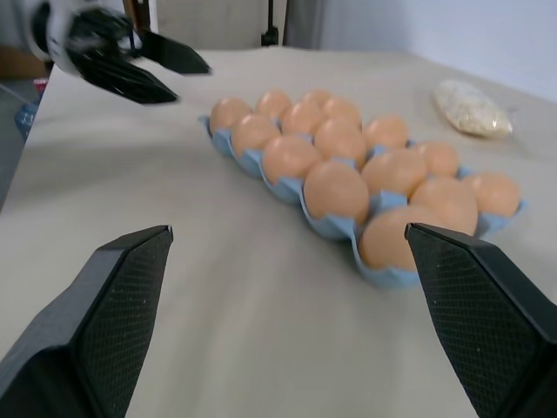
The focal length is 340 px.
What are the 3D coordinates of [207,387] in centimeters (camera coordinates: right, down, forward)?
(-3.0, 7.9, 15.1)

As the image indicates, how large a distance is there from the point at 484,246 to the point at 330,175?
0.142 m

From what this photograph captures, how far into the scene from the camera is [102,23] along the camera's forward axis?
0.830ft

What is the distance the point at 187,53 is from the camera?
30.9cm

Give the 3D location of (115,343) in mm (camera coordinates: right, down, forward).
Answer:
(-31, 26, 66)

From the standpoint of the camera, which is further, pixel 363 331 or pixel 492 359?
pixel 363 331

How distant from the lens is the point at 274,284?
0.680 feet

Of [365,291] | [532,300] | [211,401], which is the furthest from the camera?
[365,291]

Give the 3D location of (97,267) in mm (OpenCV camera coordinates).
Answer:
(-36, 12, 69)

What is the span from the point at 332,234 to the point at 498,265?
143 mm

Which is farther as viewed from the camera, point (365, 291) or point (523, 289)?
point (365, 291)

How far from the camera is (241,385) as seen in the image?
0.153 meters

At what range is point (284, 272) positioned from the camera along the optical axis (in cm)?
21.7

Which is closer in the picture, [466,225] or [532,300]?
[532,300]

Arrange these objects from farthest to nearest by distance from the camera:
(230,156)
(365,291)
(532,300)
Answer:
(230,156) → (365,291) → (532,300)

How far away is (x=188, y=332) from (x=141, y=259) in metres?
0.110

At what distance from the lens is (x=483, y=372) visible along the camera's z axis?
0.068 m

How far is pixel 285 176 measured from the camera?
238mm

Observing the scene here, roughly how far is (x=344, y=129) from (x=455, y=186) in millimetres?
96

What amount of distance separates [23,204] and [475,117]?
18.04 inches

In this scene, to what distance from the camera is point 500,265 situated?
0.227ft

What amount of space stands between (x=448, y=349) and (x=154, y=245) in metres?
0.077

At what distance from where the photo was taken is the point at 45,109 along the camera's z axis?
0.409m
